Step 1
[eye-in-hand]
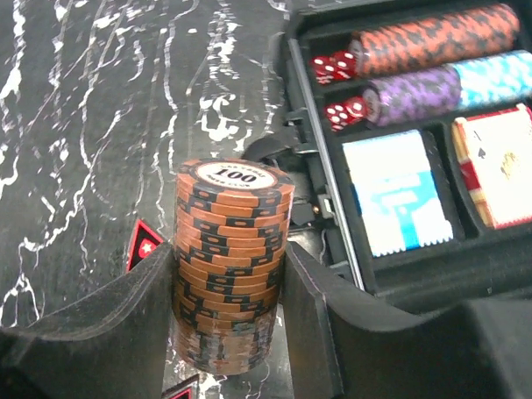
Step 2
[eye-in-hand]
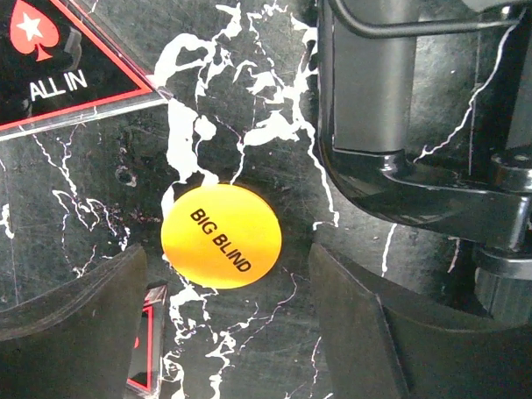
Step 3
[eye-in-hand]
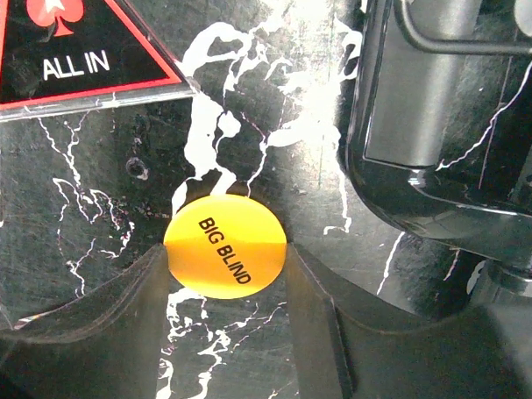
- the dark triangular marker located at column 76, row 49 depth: 10.4 cm.
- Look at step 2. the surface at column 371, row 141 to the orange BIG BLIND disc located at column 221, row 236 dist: 6.7 cm.
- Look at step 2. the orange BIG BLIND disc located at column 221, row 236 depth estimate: 15.0 cm.
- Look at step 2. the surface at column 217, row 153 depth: 13.7 cm.
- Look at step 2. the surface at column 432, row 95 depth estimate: 13.2 cm.
